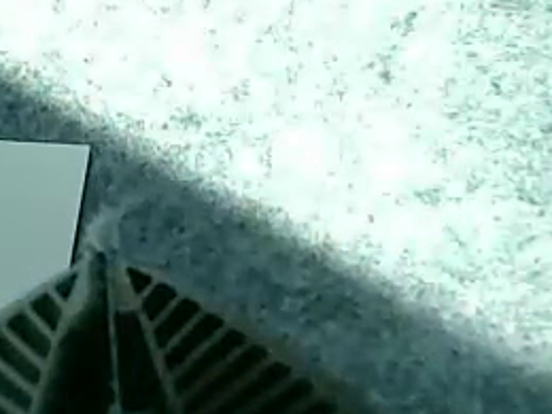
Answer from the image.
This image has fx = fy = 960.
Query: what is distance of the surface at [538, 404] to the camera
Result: 17.4 cm.
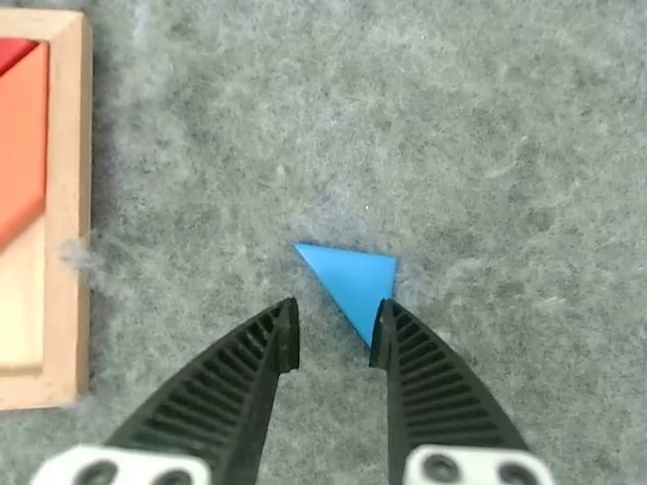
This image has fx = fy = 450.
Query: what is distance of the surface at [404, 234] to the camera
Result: 16.2 cm.
